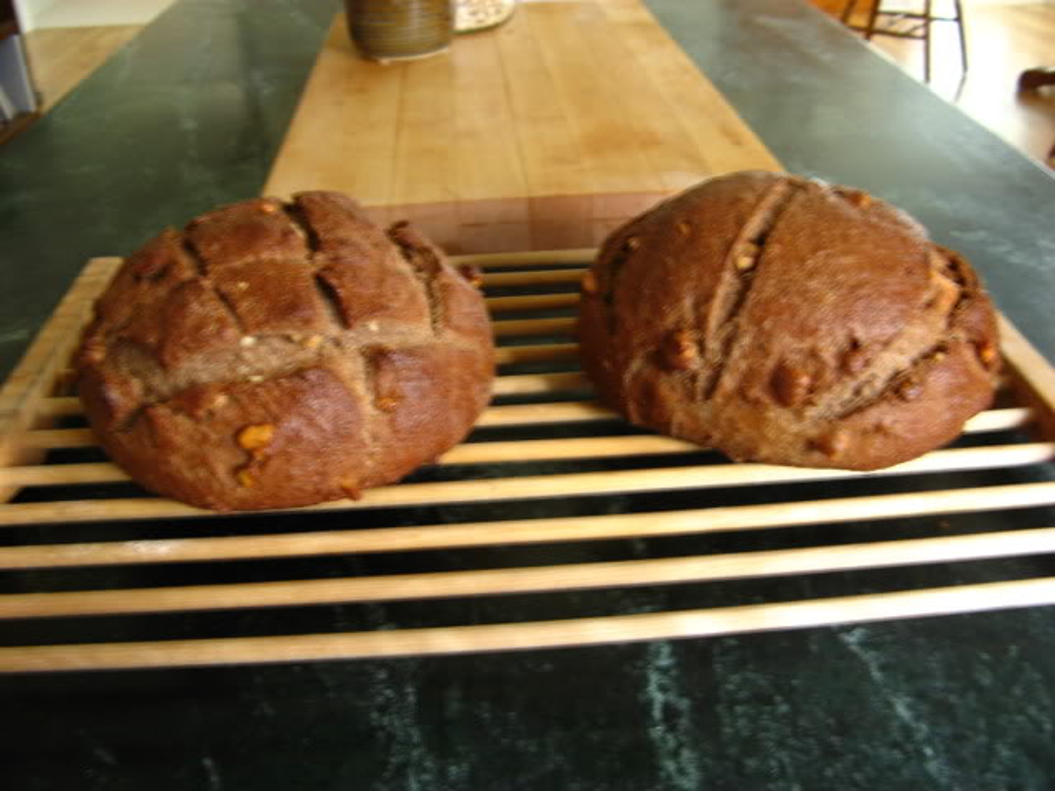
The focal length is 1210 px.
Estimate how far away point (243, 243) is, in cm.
51.6
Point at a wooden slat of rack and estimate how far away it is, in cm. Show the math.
Pixel: (511, 416)
Edge pixels: (25, 432), (1031, 416)
Apparent size = sqrt((1031 - 25)^2 + (432 - 416)^2) = 1006 px
Actual size: about 46.4 cm
Depth = focal length * actual size / apparent size = 1210 * 46.4 / 1006 = 55.8 cm
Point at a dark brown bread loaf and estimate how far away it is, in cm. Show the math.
Pixel: (282, 355)
Edge pixels: (81, 378), (490, 332)
Apparent size = sqrt((490 - 81)^2 + (378 - 332)^2) = 412 px
Actual size: about 17.1 cm
Depth = focal length * actual size / apparent size = 1210 * 17.1 / 412 = 50.2 cm
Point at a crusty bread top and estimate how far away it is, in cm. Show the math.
Pixel: (790, 323)
Edge pixels: (586, 294), (998, 356)
Apparent size = sqrt((998 - 586)^2 + (356 - 294)^2) = 417 px
Actual size: about 17.6 cm
Depth = focal length * actual size / apparent size = 1210 * 17.6 / 417 = 51.1 cm
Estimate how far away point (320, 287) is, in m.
0.51
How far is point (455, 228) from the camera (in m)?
0.72
